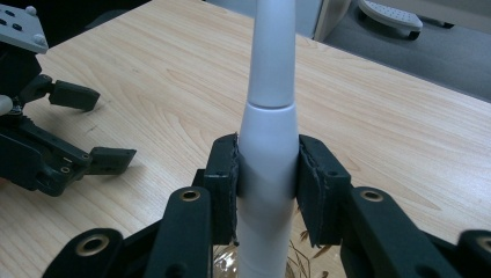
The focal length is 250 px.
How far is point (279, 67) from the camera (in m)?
0.080
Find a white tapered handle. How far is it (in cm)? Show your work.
Pixel: (269, 116)
Opposite edges: (237, 138), (298, 139)
Size in pixels = √((298 - 237)² + (139 - 138)²) = 61 px
Physical size ≈ 2.2 cm
Distance = focal length · physical size / size in pixels = 250 · 2.2 / 61 = 9.0 cm
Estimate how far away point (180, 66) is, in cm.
32.5
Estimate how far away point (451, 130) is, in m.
0.275
